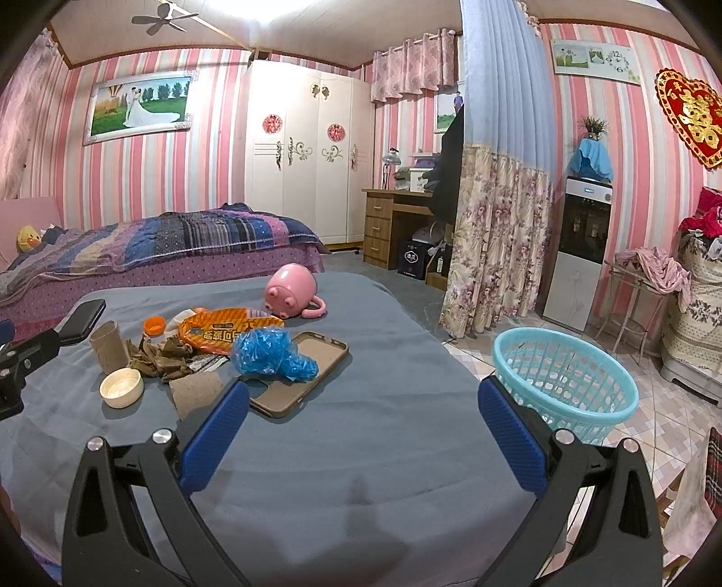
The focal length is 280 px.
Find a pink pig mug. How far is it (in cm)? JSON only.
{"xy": [289, 292], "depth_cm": 42.3}
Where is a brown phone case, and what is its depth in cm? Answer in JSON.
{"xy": [282, 396], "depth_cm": 27.1}
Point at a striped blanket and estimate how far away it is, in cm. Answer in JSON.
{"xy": [229, 229], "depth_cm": 123.5}
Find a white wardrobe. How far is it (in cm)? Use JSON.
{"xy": [309, 121], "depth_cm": 252.5}
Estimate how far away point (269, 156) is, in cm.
242.0
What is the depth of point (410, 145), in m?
2.718
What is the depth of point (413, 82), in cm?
230.2
